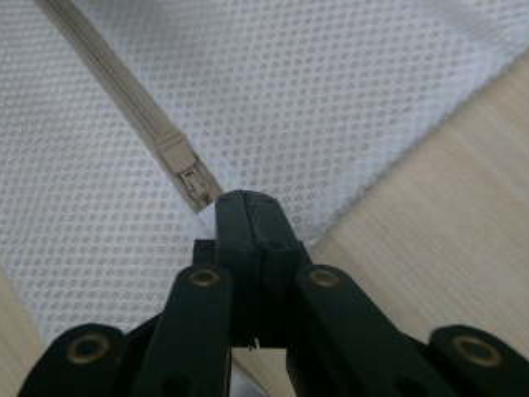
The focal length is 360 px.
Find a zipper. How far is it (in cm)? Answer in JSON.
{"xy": [162, 138], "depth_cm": 13.5}
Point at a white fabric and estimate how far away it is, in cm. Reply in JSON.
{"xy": [301, 88], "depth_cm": 13.4}
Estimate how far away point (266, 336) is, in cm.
7.1
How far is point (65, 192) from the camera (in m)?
0.139
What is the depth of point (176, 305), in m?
0.056
